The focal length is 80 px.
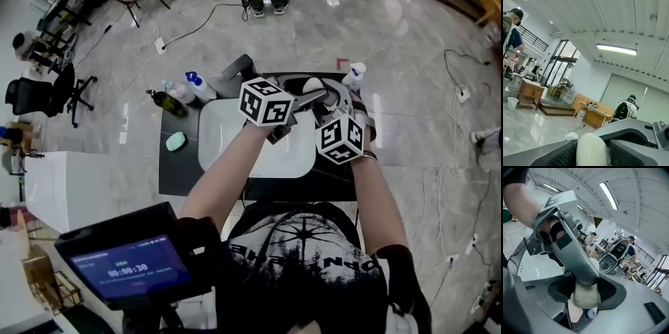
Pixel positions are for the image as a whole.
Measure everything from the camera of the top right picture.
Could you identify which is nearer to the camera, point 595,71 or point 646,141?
point 646,141

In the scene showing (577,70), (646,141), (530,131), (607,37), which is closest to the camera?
(646,141)

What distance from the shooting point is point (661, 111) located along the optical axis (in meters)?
2.430

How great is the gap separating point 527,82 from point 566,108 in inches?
73.85

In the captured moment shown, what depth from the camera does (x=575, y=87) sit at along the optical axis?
14.614 ft

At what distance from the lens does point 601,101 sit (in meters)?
3.765

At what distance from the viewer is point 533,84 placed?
211.3 centimetres

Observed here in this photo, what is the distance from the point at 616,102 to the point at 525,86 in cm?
336.8

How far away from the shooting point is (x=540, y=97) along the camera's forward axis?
2315 mm

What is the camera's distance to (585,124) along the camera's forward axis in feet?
9.555

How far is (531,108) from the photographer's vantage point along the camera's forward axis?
222.7cm

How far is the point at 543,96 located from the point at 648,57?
4.180 m

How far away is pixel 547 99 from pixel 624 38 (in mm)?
3390

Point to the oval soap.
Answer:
[593, 156]

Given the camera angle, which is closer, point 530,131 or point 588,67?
point 530,131

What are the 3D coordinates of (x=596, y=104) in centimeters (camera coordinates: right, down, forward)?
(45.0, 87.8, 331.2)

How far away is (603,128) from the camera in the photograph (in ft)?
0.400

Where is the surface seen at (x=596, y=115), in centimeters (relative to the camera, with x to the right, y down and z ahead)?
(39.5, 131.4, 318.0)
